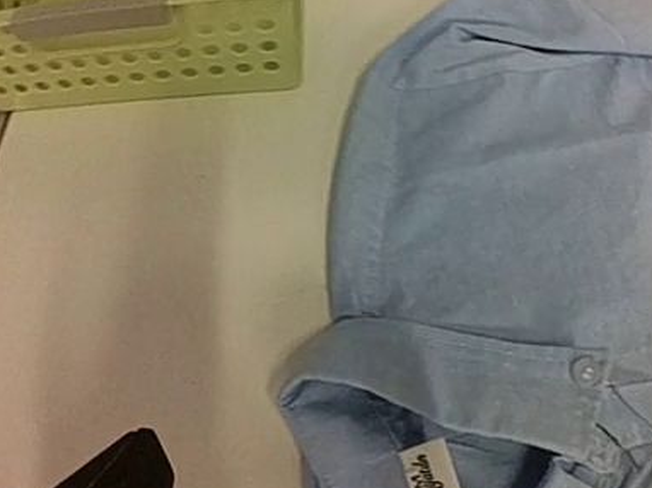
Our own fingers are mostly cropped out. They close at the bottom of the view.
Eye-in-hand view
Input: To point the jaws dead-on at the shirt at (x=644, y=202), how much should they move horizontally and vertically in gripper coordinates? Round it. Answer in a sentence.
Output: Move 12cm right and 5cm down.
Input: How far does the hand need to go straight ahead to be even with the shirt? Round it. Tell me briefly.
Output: About 19cm, forward only.
